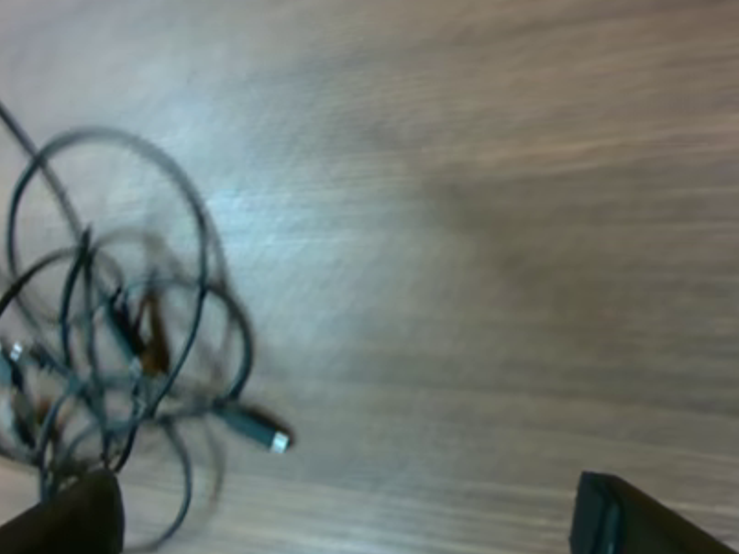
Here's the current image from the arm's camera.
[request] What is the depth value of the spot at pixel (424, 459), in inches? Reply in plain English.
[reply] Seen from the camera, the spot at pixel (424, 459) lies at a depth of 9.5in.
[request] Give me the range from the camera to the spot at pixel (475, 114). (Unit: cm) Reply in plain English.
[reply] Seen from the camera, the spot at pixel (475, 114) lies at a depth of 22.9cm.
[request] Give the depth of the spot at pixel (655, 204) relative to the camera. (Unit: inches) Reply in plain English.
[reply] Along the camera's viewing axis, the spot at pixel (655, 204) is 8.1in out.
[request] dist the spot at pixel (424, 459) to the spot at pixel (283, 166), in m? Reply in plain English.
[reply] The spot at pixel (283, 166) lies at a distance from the spot at pixel (424, 459) of about 0.139m.
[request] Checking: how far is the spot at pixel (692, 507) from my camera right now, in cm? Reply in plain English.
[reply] The distance from the camera to the spot at pixel (692, 507) is 20.3cm.
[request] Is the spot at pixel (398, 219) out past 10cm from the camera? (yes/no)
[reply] Yes
